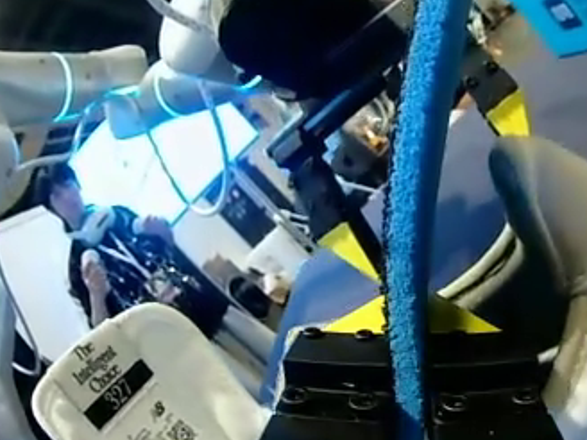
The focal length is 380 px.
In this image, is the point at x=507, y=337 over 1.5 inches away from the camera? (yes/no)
yes
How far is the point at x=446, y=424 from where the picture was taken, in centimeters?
about 6.2 centimeters
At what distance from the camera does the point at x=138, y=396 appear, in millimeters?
about 131 millimeters
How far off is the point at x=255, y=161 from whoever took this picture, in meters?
about 4.833 meters
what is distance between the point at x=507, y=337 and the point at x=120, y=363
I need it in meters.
about 0.137 meters
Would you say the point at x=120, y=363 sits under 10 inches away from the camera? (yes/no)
yes
